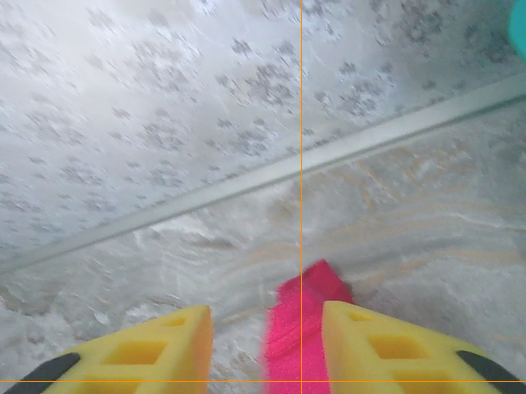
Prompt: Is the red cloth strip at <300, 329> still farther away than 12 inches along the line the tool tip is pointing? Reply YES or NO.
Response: NO

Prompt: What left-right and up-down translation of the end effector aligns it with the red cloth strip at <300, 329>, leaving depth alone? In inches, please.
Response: right 1, down 6

